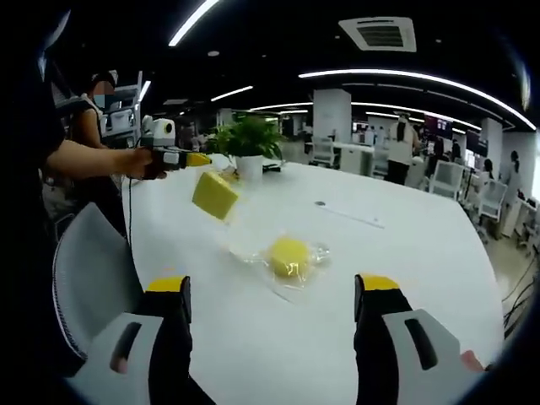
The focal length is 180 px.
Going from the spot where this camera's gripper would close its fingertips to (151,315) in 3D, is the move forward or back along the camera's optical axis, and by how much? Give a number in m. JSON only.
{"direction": "back", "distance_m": 0.071}

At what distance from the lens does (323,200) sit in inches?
26.09

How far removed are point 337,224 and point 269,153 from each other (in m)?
0.519

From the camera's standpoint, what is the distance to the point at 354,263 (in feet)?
1.102

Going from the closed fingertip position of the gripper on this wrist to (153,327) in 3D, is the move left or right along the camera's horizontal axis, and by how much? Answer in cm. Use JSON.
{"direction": "left", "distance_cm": 6.3}

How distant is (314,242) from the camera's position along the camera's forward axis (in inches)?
16.43

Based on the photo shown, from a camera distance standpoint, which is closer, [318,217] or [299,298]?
[299,298]

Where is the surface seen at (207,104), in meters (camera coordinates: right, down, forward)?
(-2.047, -3.034, 4.822)

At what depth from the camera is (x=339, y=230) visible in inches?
18.12

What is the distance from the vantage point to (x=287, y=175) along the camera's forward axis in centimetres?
100.9

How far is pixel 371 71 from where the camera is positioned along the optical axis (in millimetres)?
2681

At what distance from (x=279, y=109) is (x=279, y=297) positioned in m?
5.813

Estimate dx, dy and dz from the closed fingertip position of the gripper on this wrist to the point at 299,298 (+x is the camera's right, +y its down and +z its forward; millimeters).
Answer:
(37, 112, 140)

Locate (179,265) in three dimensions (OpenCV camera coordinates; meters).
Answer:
(-0.203, 0.145, 0.337)

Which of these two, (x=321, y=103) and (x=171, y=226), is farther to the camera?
(x=321, y=103)

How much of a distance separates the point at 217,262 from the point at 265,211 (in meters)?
0.267

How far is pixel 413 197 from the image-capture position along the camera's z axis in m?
0.672

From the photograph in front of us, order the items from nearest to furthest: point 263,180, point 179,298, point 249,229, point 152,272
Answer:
1. point 179,298
2. point 152,272
3. point 249,229
4. point 263,180

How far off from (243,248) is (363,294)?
35.0 centimetres

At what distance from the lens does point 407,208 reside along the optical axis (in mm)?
559

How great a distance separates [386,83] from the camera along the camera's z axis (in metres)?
3.415

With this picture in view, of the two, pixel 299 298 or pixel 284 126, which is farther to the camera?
pixel 284 126

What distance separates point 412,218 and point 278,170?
2.585 feet

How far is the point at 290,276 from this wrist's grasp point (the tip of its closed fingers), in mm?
212

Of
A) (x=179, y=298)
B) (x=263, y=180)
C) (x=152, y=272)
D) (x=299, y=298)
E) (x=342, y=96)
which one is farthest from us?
(x=342, y=96)

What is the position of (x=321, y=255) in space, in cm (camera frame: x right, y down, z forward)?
(10.8, 12.0, 36.2)

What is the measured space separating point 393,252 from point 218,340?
412 millimetres
